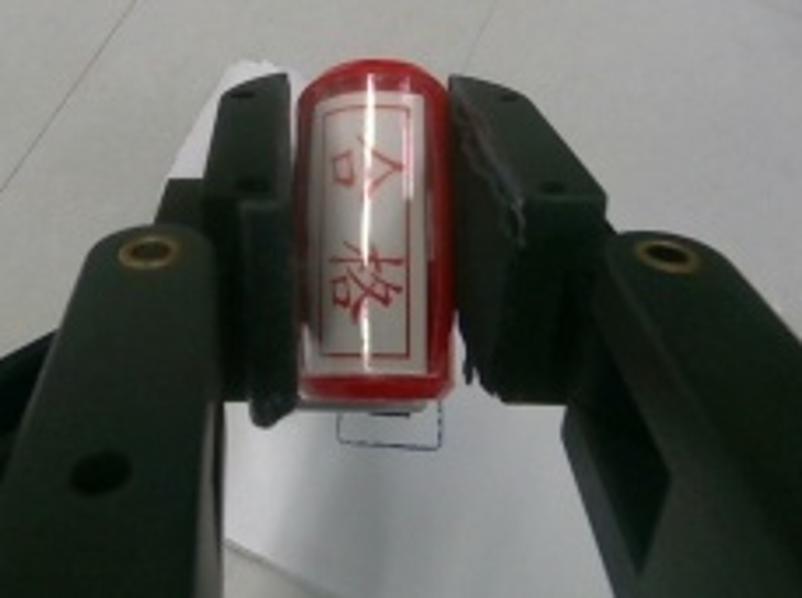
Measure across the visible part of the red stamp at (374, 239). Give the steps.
Real size ~ 4.7 cm
Edges: (374, 61), (374, 400)
Size in pixels = 400 - 61 = 339 px
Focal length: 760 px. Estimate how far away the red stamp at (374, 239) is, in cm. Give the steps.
Depth = focal length * real size / size in pixels = 760 * 4.7 / 339 = 10.5 cm
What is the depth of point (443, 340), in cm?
10.3
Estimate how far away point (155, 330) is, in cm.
6.9
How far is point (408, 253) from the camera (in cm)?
10.3
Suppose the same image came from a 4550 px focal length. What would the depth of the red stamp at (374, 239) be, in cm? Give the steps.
Depth = focal length * real size / size in pixels = 4550 * 4.7 / 339 = 63.1 cm
